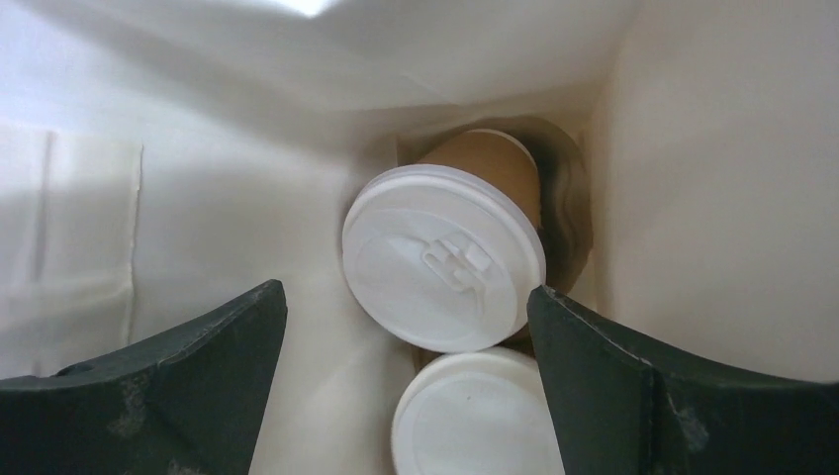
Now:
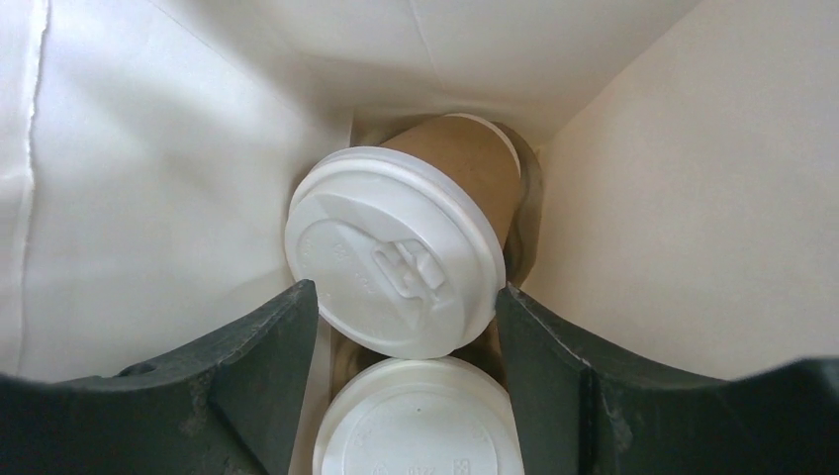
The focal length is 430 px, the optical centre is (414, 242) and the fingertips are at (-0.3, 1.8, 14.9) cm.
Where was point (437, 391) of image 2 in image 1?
[492, 381]
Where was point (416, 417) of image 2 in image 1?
[470, 409]
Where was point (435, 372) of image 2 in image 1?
[490, 363]
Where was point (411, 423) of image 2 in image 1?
[466, 415]
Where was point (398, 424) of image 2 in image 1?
[453, 416]
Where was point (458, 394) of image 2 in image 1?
[511, 385]
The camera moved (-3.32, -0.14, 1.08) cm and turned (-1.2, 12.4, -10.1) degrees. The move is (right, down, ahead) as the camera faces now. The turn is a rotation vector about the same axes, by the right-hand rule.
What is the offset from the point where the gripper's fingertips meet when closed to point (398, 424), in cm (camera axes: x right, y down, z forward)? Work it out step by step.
Same point in image 1: (453, 416)
Lens distortion: small
Without the rotation = (453, 416) rotated by (1.2, -12.4, 10.1) degrees = (329, 403)
Disparity in x = 329 - 398 = -69 px
Pixels from centre = 329 - 414 = -85 px
Depth = (focal length × move right - pixels from centre × move ahead) / disparity = (430 × (-3.32) - (-85) × 1.08) / (-69) = (-1427.6 - (-91.8)) / (-69) = -1335.8 / (-69) = 19.4 cm
Right of the camera = (x - centre x) × depth / focal length = (398 - 414) × 19.4 / 430 = -0.7 cm
Down from the camera = (y - centre y) × depth / focal length = (424 - 242) × 19.4 / 430 = 8.2 cm
From the fingertips = (right, down, depth) - fingertips = (-0.7, 8.2, 19.4) - (-0.3, 1.8, 14.9) = (-0.4, 6.4, 4.5) cm
Would the fingertips close on that exact spot? no
